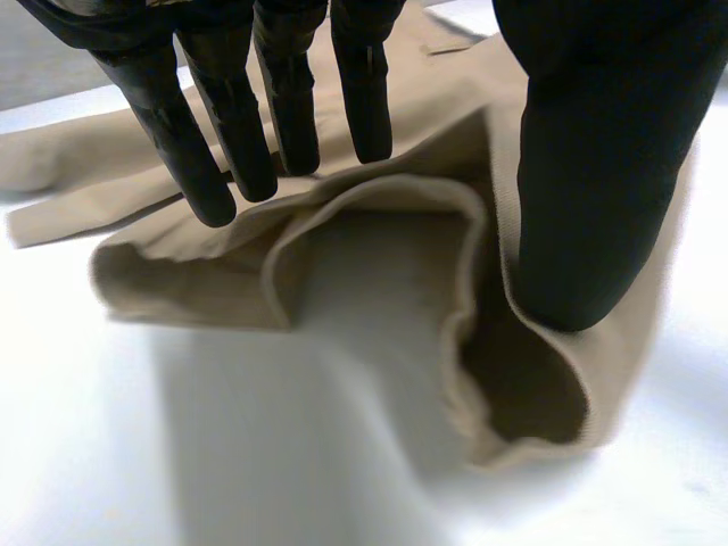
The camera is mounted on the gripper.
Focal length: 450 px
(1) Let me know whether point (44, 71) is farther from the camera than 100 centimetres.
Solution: nope
